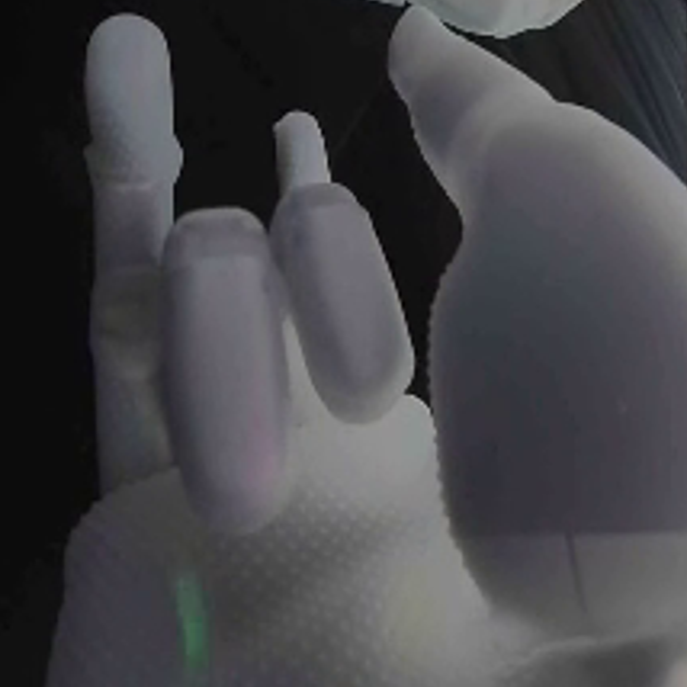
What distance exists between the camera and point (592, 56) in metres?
0.994

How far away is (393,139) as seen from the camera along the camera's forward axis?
66.0 cm

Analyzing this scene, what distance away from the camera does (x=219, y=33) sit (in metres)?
0.527

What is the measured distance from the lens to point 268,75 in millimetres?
563

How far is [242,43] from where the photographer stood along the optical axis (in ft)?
1.778

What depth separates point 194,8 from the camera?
1.668 feet

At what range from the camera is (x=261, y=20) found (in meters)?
0.555

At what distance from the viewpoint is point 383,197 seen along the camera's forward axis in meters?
0.652

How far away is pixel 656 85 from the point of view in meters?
1.236
